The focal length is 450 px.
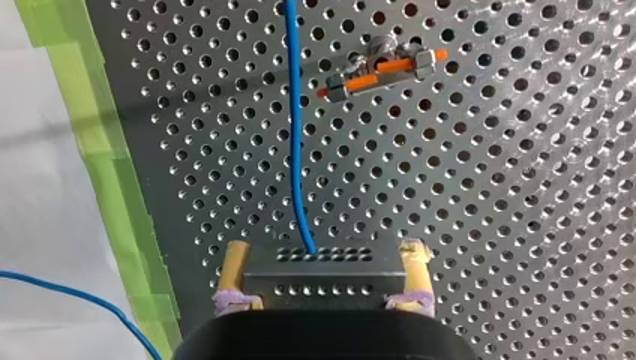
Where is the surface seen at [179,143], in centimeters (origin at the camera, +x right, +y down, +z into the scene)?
(-10.4, -3.7, 33.6)

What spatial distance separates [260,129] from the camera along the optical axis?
1.063ft

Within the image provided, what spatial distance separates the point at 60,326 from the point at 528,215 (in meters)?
0.414

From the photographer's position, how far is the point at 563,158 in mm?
303

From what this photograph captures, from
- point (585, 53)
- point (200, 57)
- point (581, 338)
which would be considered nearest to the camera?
point (585, 53)

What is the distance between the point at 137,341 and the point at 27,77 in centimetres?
23.6

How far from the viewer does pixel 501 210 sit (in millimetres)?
321

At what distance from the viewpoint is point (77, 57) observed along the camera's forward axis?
12.76 inches

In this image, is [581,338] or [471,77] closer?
[471,77]

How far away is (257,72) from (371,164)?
0.102 metres

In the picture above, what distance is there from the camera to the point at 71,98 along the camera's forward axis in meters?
0.336

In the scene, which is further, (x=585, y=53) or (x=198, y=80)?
(x=198, y=80)

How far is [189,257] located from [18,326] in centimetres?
20.6

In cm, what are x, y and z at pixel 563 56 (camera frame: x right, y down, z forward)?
(15.1, -8.5, 28.2)

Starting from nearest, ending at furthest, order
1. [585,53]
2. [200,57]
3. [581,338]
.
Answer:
[585,53] → [200,57] → [581,338]

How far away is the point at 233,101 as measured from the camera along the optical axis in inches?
12.73

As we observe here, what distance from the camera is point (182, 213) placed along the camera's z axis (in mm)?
356

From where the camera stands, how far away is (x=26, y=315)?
42.4 centimetres

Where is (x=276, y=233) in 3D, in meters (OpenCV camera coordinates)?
(-0.034, 0.032, 0.350)

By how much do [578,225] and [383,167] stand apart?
141 millimetres

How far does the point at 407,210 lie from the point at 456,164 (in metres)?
0.048

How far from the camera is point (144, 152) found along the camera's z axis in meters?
0.342

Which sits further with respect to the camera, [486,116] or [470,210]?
[470,210]
